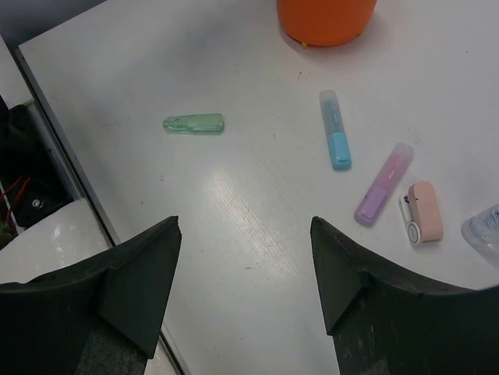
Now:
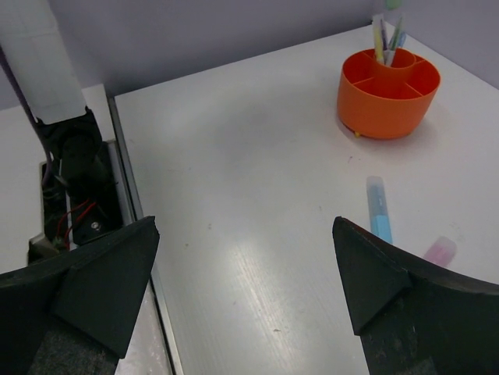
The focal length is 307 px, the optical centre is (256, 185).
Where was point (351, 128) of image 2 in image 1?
[297, 39]
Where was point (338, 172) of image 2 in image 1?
[289, 92]
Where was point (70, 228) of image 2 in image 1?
[10, 210]
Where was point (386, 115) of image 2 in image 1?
[331, 17]
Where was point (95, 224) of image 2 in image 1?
[36, 202]
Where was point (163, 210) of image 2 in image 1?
[107, 171]
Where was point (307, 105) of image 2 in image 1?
[245, 19]
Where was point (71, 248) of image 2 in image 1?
[19, 232]
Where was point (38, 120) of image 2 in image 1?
moved
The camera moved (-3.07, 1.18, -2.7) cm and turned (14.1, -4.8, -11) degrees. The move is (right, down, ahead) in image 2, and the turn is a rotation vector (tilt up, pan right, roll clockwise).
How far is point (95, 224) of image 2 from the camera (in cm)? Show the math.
Same point in image 1: (36, 202)
Lens distortion: small
With the camera's turn undone = (36, 202) rotated by (-14.1, 4.8, 11) degrees = (61, 237)
Disparity in x = 61 − 95 = -34 px
Pixels from centre = 61 − 256 = -195 px
Depth = (focal length × move right − pixels from centre × move ahead) ÷ disparity = (307 × (-3.07) − (-195) × (-2.7)) ÷ (-34) = (-942.49 − 526.5) ÷ (-34) = -1468.99 ÷ (-34) = 43.2 cm
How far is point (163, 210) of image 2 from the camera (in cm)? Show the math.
Same point in image 1: (107, 171)
Lens distortion: small
With the camera's turn undone = (107, 171) rotated by (-14.1, 4.8, 11) degrees = (135, 221)
Disparity in x = 135 − 163 = -28 px
Pixels from centre = 135 − 256 = -121 px
Depth = (focal length × move right − pixels from centre × move ahead) ÷ disparity = (307 × (-3.07) − (-121) × (-2.7)) ÷ (-28) = (-942.49 − 326.7) ÷ (-28) = -1269.19 ÷ (-28) = 45.3 cm
